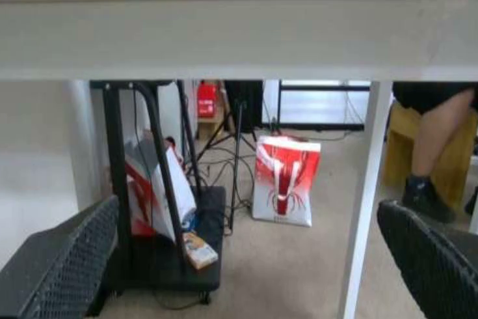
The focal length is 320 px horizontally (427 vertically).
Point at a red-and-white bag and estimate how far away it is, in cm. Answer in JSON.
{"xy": [287, 161], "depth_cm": 144.0}
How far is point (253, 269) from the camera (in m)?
1.250
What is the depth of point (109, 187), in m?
1.160
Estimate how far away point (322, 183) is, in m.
1.894
